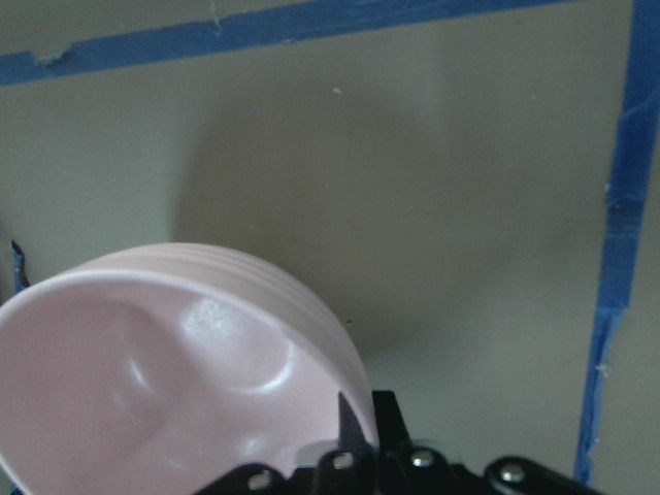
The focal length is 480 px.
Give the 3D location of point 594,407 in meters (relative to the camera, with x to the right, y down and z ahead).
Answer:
(0.099, 0.060, 0.180)

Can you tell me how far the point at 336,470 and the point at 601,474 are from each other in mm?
149

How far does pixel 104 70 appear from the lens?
0.523 feet

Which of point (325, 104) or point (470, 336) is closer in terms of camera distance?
point (325, 104)

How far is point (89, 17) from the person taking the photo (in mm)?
152

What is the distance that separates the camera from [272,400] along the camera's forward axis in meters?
0.180

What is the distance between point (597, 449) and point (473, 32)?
16.6cm

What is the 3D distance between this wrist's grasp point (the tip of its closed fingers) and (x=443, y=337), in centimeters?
4.4

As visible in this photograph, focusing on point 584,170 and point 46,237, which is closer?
point 584,170

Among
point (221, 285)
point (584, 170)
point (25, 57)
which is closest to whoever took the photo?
point (221, 285)

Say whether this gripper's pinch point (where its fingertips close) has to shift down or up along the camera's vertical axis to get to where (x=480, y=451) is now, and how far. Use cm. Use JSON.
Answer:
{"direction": "down", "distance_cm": 2.9}

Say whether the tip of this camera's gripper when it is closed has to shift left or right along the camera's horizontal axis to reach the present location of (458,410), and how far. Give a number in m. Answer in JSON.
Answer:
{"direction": "right", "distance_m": 0.040}

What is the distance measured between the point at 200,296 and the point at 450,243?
3.44 inches

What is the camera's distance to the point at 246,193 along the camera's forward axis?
17.0cm

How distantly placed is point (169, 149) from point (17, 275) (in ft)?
0.356

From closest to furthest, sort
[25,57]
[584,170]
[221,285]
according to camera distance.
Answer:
1. [221,285]
2. [584,170]
3. [25,57]

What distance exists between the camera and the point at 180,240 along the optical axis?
186 millimetres

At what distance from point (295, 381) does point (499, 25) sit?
132 mm

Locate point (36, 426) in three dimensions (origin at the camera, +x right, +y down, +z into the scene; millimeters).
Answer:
(-90, 54, 146)

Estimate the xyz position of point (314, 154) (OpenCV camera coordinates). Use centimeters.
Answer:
(-0.6, -3.1, 15.7)

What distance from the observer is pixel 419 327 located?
0.181 m

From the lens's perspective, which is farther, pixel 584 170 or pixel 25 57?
pixel 25 57

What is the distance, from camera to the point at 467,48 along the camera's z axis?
132mm

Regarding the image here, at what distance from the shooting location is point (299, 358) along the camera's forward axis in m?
0.174

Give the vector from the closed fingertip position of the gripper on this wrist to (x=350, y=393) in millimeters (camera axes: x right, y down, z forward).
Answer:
(-7, -21, -39)

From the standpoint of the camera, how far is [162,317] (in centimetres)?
16.6
